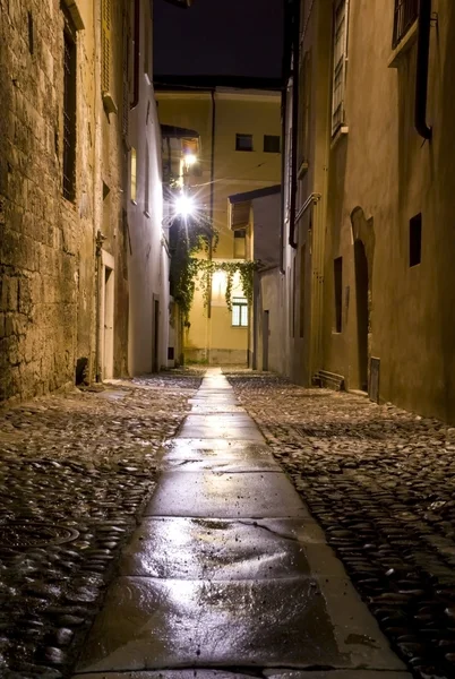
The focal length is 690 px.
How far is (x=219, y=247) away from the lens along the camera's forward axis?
33.6 meters

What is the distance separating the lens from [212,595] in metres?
1.89

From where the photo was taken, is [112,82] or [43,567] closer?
[43,567]

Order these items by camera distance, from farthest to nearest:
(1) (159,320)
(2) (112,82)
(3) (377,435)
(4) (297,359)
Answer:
(1) (159,320) → (4) (297,359) → (2) (112,82) → (3) (377,435)

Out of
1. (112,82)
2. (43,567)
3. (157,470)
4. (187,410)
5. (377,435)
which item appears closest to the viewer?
(43,567)

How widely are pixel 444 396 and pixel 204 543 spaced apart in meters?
3.75

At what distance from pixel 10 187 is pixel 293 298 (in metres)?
9.66

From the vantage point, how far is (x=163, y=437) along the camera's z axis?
5.00 meters

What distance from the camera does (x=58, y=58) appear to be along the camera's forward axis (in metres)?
7.35

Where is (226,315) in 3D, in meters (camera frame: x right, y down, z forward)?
(-0.02, -1.07, 30.30)

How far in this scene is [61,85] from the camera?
7.55m

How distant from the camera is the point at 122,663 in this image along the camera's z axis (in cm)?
149

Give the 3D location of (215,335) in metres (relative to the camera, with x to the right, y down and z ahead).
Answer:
(-0.53, -0.18, 30.50)

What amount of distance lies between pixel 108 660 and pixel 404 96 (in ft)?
21.8

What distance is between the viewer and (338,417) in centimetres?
641

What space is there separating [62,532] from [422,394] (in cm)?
441

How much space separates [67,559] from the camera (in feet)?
7.23

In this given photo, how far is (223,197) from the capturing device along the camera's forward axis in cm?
3347

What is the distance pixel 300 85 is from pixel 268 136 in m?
19.5

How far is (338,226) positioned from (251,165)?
2402 cm

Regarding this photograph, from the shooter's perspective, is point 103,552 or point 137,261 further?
point 137,261

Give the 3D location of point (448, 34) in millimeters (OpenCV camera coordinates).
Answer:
(1825, -2516, 5676)

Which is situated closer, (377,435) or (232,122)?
(377,435)
